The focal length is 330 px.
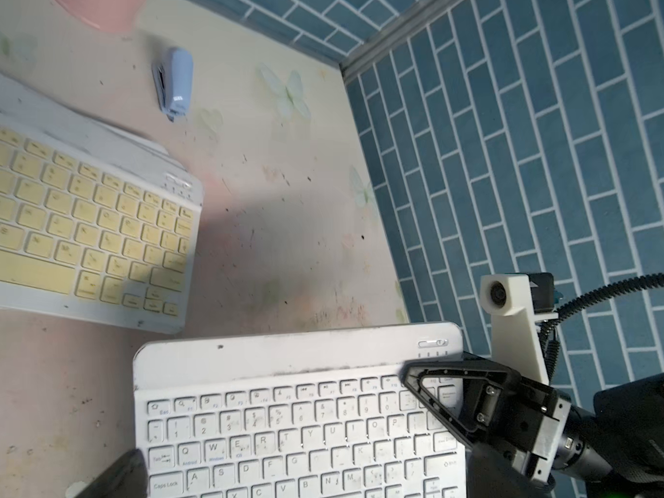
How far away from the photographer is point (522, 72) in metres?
0.61

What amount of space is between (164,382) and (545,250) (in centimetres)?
66.0

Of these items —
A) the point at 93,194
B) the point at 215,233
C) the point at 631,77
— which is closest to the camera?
the point at 93,194

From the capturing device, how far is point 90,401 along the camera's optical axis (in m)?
0.24

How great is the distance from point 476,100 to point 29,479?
30.37 inches

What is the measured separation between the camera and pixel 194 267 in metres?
0.34

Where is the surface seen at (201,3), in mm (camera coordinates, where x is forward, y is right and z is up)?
(436, -176, 306)

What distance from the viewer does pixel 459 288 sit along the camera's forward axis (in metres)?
0.72

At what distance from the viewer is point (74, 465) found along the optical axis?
224 millimetres

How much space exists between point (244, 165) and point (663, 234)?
642 millimetres

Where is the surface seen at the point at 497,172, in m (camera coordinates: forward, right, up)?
(0.648, 0.309, 0.132)

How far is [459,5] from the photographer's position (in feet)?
2.10

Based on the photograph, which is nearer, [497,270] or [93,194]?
[93,194]

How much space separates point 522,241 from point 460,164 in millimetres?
180

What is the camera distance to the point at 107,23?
1.033 ft

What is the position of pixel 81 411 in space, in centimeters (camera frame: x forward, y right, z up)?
(23.4, -19.6, -11.8)

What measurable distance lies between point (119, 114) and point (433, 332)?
1.125ft

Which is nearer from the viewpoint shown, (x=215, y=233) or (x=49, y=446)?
(x=49, y=446)

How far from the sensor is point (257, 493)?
204 mm

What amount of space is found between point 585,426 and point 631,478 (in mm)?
36

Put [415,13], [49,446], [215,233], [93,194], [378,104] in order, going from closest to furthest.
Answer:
[49,446]
[93,194]
[215,233]
[415,13]
[378,104]

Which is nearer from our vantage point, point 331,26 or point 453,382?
point 453,382

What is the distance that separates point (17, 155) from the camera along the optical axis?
0.771 ft
